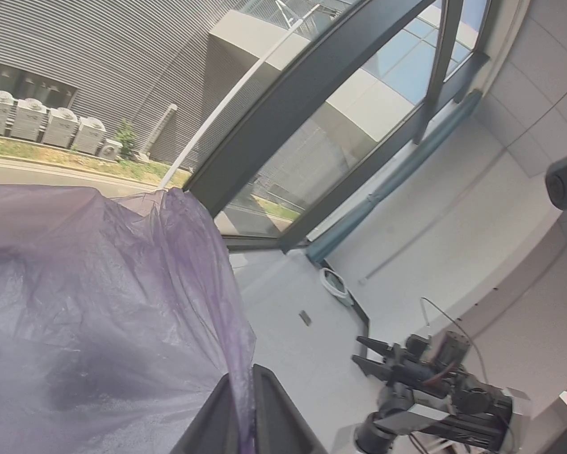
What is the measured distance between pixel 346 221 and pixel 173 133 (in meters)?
2.354

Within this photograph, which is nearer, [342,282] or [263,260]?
[263,260]

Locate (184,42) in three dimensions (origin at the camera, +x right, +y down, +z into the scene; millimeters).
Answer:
(-220, -463, 455)

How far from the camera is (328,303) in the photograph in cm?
227.8

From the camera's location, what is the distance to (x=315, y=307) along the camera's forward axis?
1.941 metres

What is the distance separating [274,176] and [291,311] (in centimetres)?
90.0

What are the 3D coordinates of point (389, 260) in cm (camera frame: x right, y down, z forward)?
(134.9, 40.0, 285.3)

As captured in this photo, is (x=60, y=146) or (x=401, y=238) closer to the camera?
(x=60, y=146)

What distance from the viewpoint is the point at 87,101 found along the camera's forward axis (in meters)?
0.392

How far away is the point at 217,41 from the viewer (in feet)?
1.666

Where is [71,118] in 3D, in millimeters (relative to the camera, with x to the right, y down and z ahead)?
(-491, -281, 389)

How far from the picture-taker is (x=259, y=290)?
4.612 ft

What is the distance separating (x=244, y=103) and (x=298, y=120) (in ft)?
0.637

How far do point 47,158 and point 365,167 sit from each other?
2.129 m

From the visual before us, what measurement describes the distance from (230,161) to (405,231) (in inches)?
104.30

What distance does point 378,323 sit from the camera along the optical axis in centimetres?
269.7

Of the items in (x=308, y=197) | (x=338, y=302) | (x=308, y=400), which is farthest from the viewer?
(x=338, y=302)

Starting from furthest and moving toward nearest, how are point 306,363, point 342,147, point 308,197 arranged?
point 308,197, point 342,147, point 306,363

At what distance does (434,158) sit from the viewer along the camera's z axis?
2717 millimetres

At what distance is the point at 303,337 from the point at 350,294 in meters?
1.716

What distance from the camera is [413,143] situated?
255.9cm

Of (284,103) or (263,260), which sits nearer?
(284,103)

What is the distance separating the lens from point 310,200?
204.0 cm
